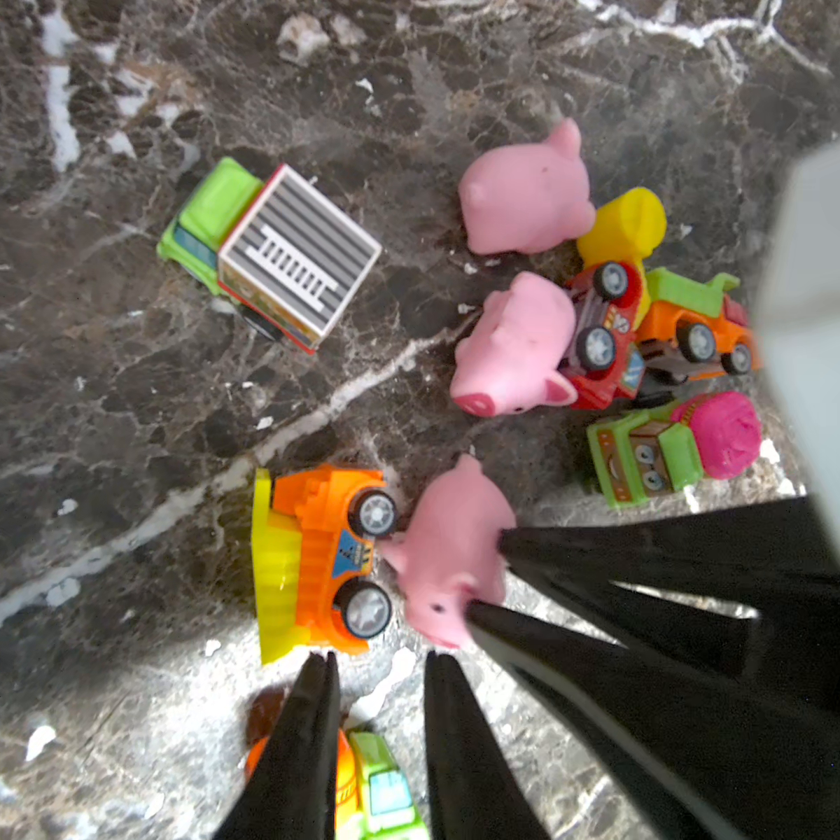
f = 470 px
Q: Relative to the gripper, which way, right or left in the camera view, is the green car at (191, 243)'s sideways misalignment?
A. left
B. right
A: A
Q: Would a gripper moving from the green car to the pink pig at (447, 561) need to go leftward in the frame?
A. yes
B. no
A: B
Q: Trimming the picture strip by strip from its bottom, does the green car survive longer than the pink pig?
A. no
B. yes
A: B
